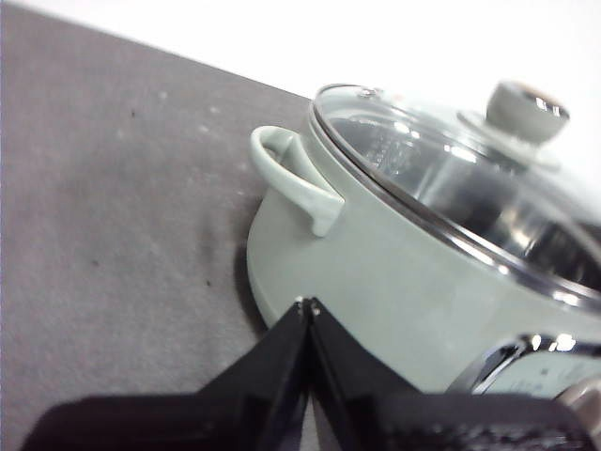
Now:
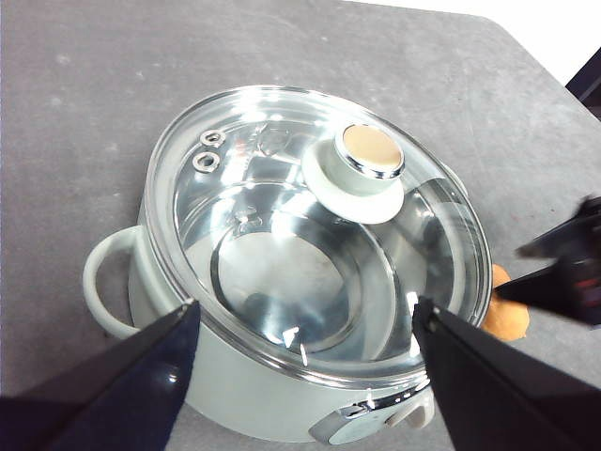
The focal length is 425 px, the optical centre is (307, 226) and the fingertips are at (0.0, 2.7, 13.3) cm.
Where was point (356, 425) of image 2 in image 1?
[518, 378]
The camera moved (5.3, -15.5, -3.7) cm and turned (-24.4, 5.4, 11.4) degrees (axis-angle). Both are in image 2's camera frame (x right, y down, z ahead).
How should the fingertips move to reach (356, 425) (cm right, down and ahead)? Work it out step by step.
Match in image 1: (518, 378)
Lens distortion: small
Corrected for the turn = (518, 378) rotated by (24.4, -5.4, -11.4) degrees = (470, 153)
Parallax in y = 153 - 425 = -272 px
Pixels from centre = 153 - 226 = -73 px
Depth = (focal length * move down - pixels from centre * move ahead) / parallax = (425 * (-15.5) - (-73) * (-3.7)) / (-272) = (-6587.5 - 270.1) / (-272) = -6857.6 / (-272) = 25.2 cm
Right of the camera = (x - centre x) * depth / focal length = (356 - 307) * 25.2 / 425 = 2.9 cm
Down from the camera = (y - centre y) * depth / focal length = (425 - 226) * 25.2 / 425 = 11.8 cm
Offset = (right, down, depth) - fingertips = (2.9, 11.8, 25.2) - (0.0, 2.7, 13.3) = (2.9, 9.1, 11.9) cm
Would the fingertips close on that exact spot? no
